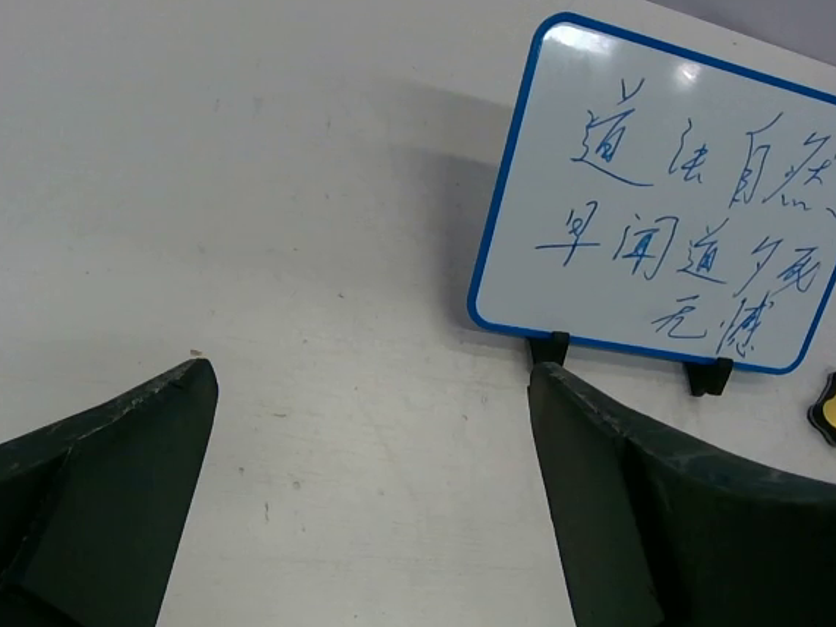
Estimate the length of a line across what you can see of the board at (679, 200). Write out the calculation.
Physical span ≈ 20.9 cm
Edges: (640, 353), (716, 59)
Span in the image = √((716 - 640)² + (353 - 59)²) = 304 px
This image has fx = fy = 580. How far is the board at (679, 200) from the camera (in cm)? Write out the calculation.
Distance from the camera = focal length · physical span / span in the image = 580 · 20.9 / 304 = 39.9 cm
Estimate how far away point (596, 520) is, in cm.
10.0
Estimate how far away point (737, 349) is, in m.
0.45
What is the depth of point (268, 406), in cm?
36.7
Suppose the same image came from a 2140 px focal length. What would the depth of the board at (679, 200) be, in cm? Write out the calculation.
Distance from the camera = focal length · physical span / span in the image = 2140 · 20.9 / 304 = 147.1 cm
